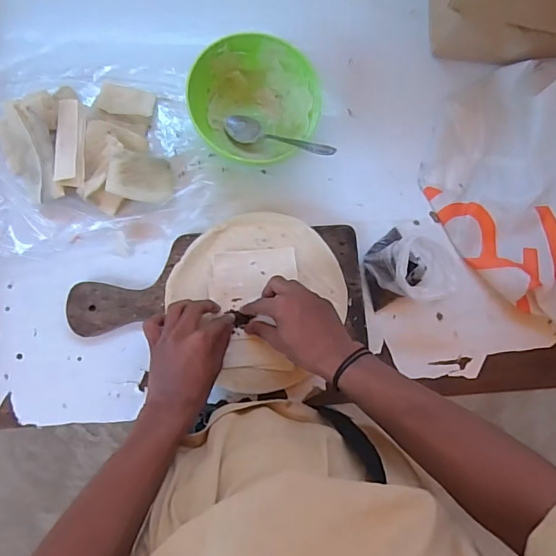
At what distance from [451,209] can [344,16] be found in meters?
0.30

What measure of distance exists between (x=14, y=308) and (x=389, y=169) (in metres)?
0.49

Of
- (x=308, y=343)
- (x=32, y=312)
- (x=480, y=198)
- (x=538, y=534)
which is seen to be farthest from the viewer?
(x=480, y=198)

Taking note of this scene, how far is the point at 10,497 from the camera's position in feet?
3.91

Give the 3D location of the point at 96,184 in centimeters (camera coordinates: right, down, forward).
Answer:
(-20.9, -10.8, 54.4)

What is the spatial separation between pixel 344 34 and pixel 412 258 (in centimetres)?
32.0

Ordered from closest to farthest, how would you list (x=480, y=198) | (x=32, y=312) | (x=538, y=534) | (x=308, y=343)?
(x=538, y=534)
(x=308, y=343)
(x=32, y=312)
(x=480, y=198)

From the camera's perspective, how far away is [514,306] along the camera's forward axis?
599 millimetres

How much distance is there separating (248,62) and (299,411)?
41.2 centimetres

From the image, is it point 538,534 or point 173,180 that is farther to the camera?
point 173,180

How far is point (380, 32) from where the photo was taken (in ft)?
2.10

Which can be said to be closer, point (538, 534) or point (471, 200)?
point (538, 534)

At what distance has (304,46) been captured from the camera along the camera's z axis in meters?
0.63

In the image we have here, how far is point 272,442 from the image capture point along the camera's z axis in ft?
1.34

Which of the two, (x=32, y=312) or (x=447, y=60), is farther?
(x=447, y=60)

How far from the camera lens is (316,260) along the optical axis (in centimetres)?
57.4

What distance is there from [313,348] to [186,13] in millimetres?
493

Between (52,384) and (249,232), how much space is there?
0.29 m

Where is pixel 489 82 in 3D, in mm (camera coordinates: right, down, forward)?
(284, -263, 635)

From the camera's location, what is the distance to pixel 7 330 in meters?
0.55

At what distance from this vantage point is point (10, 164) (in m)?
0.56

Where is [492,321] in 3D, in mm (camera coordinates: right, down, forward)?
(273, 56, 602)

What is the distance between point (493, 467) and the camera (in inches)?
13.49
